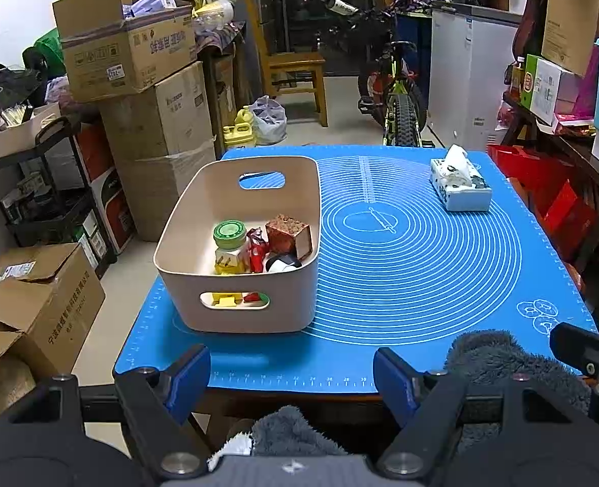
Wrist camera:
distance from camera to the brown box seen at x=288, y=236 (inches): 21.8
nearer item, the tissue box seen at x=461, y=185 vs the beige bin seen at x=187, y=220: beige bin
lens-to-spot at pixel x=373, y=407 distance (inches): 15.9
nearest pick (the spot at pixel x=53, y=22, the green-lidded jar seen at x=228, y=243): green-lidded jar seen at x=228, y=243
the wooden chair seen at x=296, y=61 to the brown box seen at x=288, y=236 straight line (inches): 73.7
